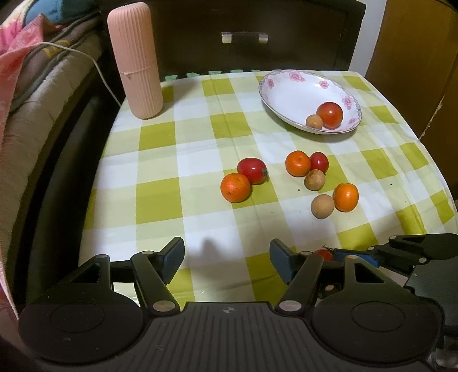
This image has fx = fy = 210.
- How long is the small red tomato at (253,168) please? Use m.
- 0.035 m
- Tell me how wide the small red tomato at (253,168) is. Use m.
- 0.025 m
